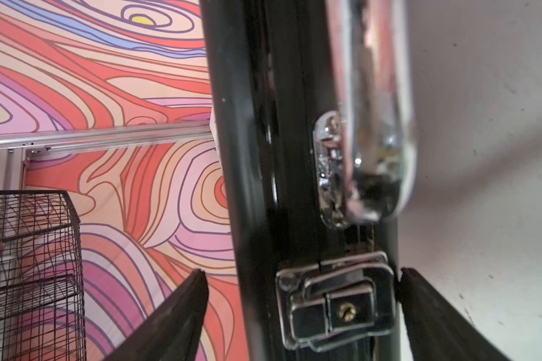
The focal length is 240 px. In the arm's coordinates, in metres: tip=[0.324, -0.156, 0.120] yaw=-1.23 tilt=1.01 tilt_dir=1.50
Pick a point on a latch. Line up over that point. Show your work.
Latch: at (334, 295)
Where the gripper would land: (298, 286)
Offset right in the picture ≈ 0.018 m
Offset up in the picture ≈ 0.006 m (as if seen from straight overhead; perspective puts the point's pixel below the landing spot)
Picture right, in the arm's axes = (cos(yaw), sin(yaw)) = (cos(-1.23), sin(-1.23)) = (0.334, -0.942)
Picture up, in the arm's axes = (-sin(yaw), cos(yaw)) = (0.942, 0.334)
Move = offset right × picture right + offset up × picture up = 0.018 × (0.334, -0.942) + 0.006 × (0.942, 0.334) = (0.012, -0.015) m
Goal = tip + move = (0.324, -0.156) + (0.012, -0.015) = (0.336, -0.171) m
Length of the move = √(0.012² + (-0.015)²) = 0.019 m
Lined up before moving (within 0.02 m)? 0.019 < 0.02, so yes
